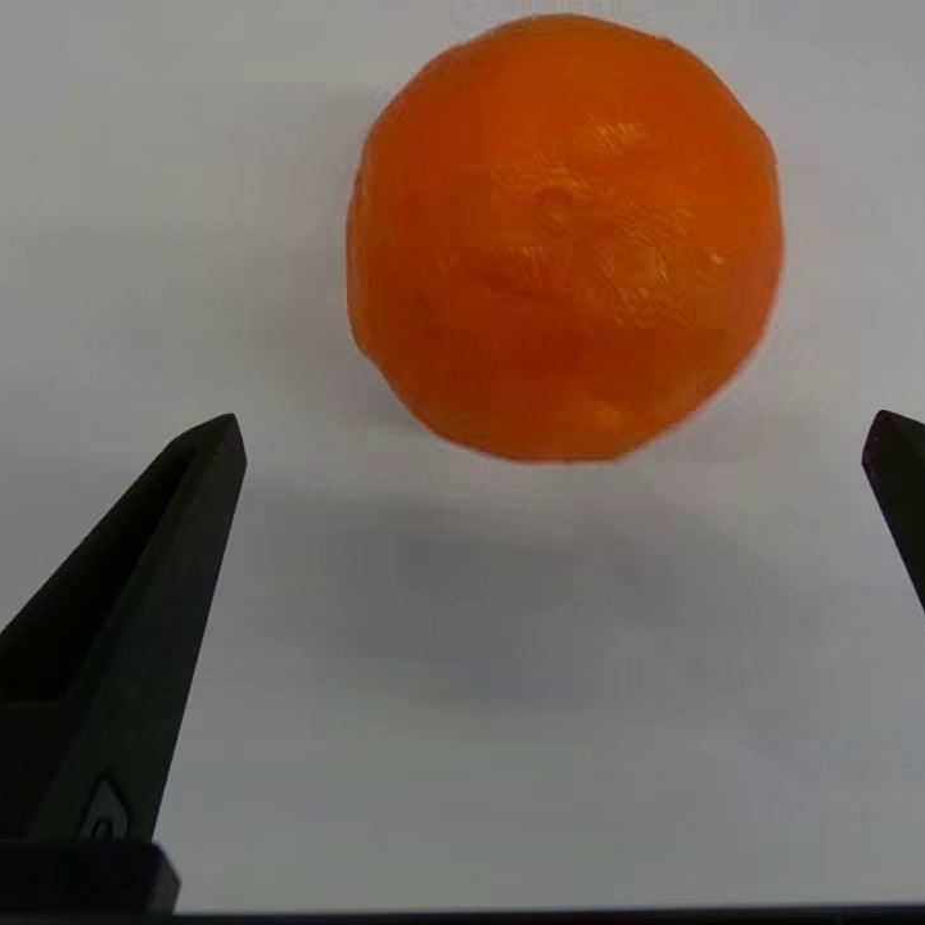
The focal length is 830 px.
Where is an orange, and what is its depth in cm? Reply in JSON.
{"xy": [568, 213], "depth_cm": 11.4}
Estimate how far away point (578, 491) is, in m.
0.20
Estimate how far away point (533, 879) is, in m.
0.21
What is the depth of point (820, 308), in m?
0.19
